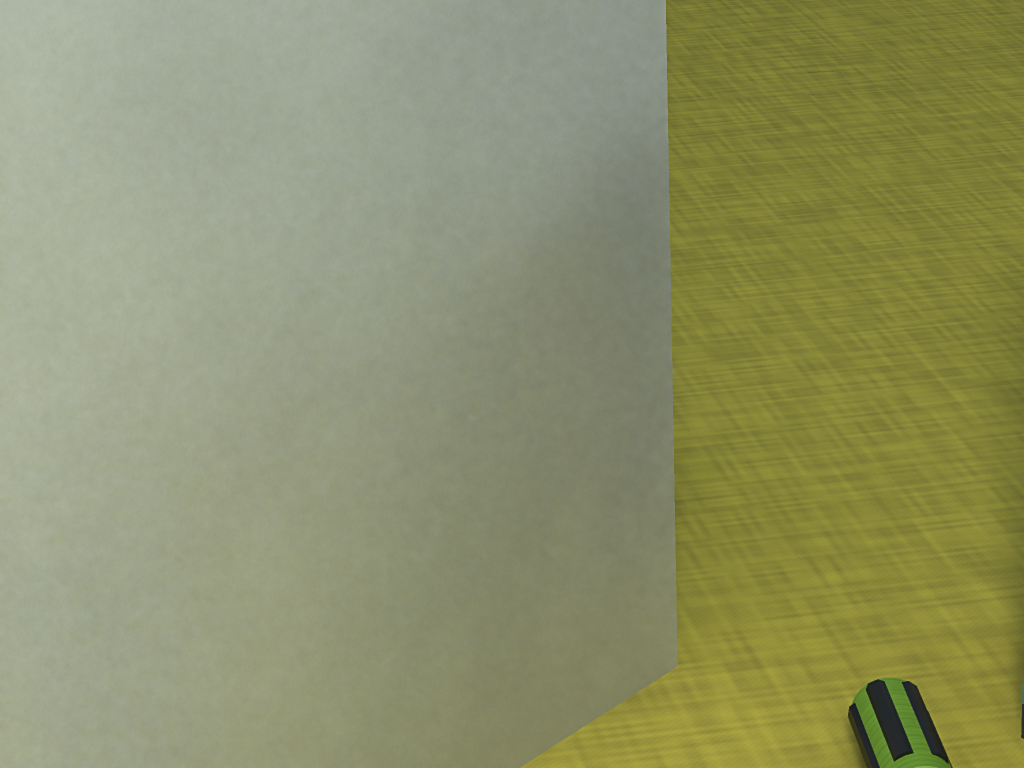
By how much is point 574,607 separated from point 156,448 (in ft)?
0.58

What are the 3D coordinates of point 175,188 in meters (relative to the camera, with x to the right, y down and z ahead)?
(-0.073, -0.042, 0.638)

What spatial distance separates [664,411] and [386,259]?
13.4 cm

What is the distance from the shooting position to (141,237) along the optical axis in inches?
24.90

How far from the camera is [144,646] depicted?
2.162 feet

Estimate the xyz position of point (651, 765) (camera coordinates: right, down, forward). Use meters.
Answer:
(0.037, 0.102, 0.784)

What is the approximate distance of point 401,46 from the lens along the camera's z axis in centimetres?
68.8

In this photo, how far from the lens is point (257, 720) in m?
0.69

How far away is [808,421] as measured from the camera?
1008mm

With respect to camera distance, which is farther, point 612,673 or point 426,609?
point 612,673

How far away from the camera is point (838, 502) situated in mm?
943

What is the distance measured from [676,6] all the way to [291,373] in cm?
91.4

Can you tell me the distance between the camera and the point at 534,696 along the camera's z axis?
78.5 cm

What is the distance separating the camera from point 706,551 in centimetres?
91.1

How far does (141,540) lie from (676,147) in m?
0.70

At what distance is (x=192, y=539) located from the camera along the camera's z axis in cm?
66.5

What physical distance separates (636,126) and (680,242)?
1.396ft

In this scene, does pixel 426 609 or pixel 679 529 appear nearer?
pixel 426 609

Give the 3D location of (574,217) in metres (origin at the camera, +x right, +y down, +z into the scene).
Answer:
(0.016, -0.043, 0.756)

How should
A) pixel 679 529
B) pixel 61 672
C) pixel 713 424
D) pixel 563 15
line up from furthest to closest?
1. pixel 713 424
2. pixel 679 529
3. pixel 563 15
4. pixel 61 672

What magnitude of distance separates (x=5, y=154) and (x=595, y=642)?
268 mm

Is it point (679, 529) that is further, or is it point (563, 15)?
point (679, 529)

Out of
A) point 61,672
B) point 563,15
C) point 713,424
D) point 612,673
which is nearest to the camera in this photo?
point 61,672
